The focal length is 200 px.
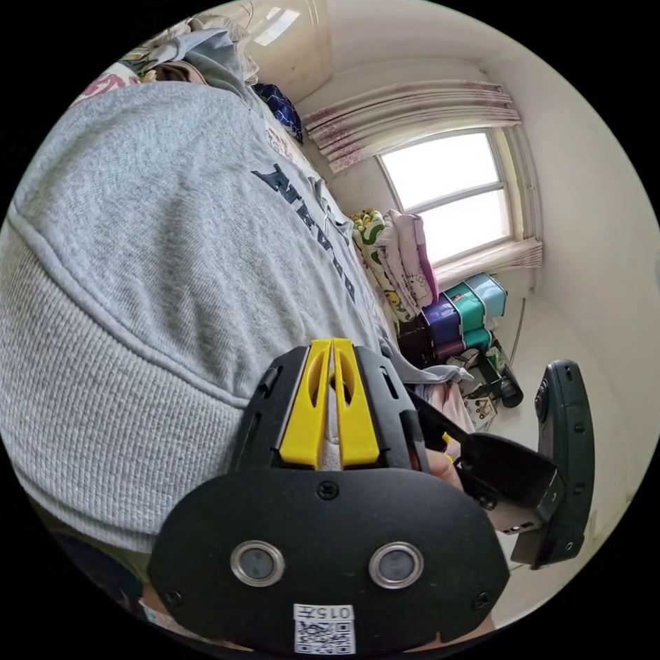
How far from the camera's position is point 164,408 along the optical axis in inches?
2.54

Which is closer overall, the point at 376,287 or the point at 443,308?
the point at 376,287

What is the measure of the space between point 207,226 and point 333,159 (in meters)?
2.165

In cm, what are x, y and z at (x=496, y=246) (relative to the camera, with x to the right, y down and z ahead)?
(240.0, -123.4, 206.3)

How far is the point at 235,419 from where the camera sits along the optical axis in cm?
9.7

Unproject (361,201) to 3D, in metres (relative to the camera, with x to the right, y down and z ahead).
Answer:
(0.347, -1.446, 1.914)

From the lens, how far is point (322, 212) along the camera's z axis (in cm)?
59.0

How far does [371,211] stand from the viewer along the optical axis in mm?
1792

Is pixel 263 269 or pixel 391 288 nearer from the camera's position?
pixel 263 269

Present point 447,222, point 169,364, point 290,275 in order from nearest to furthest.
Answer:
point 169,364, point 290,275, point 447,222

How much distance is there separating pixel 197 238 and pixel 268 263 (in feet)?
0.287

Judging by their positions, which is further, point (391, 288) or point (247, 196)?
point (391, 288)

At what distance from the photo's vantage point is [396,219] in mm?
1459

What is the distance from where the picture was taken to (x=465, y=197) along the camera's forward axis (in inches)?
71.36

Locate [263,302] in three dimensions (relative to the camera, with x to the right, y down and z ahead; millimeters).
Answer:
(-60, -25, 172)

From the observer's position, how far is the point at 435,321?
2.112 metres

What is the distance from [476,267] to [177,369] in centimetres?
297.0

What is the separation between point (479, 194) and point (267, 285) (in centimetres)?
310.6

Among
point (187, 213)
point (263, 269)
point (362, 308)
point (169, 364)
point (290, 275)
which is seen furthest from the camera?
point (362, 308)

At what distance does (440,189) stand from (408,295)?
1.574 m

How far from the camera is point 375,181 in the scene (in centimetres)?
177.1

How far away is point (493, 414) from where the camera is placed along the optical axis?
1.790 meters

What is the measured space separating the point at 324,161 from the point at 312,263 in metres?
2.107
